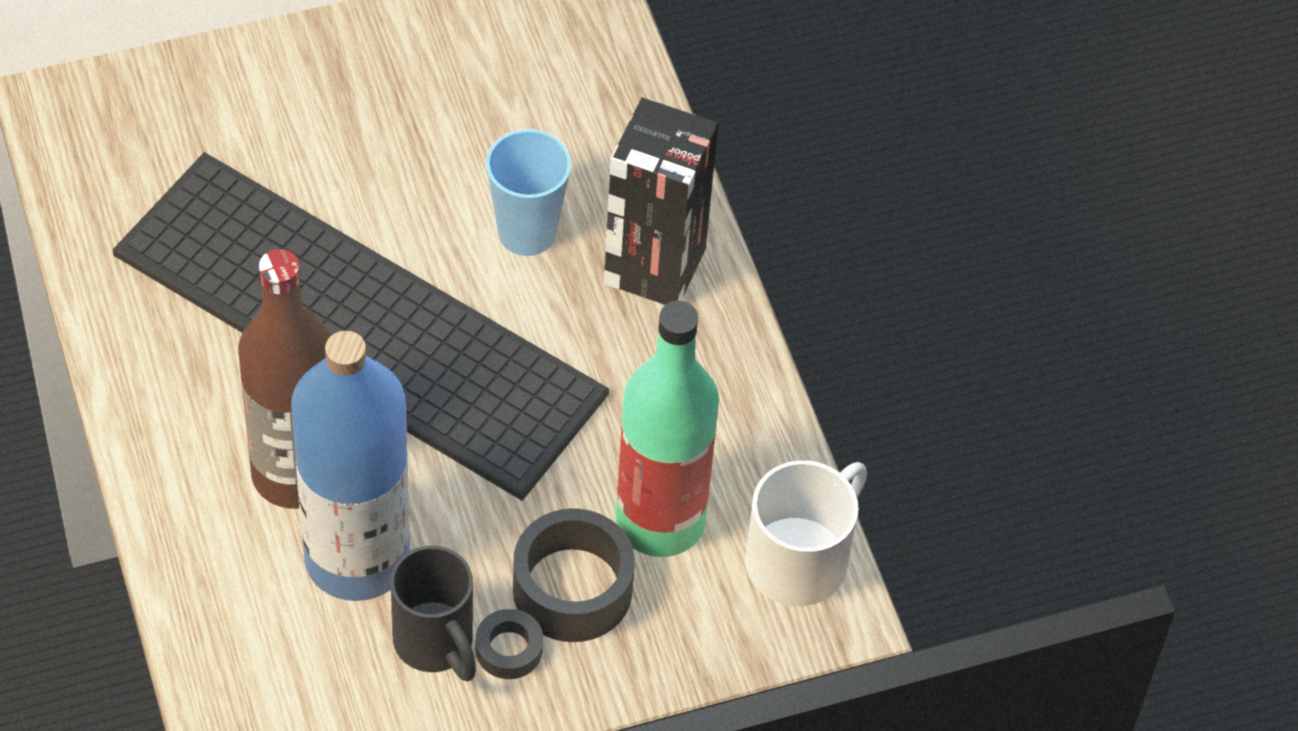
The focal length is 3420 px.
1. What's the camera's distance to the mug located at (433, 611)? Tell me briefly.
2.80 m or so.
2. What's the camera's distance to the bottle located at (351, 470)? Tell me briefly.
2.64 m or so.
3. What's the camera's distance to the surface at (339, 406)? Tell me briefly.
2.59 m or so.
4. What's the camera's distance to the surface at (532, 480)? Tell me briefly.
2.86 m or so.
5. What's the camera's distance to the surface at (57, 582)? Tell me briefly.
3.81 m or so.
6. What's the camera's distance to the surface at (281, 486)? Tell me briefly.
2.82 m or so.
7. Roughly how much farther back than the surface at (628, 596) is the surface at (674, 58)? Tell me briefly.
Around 1.46 m, I think.
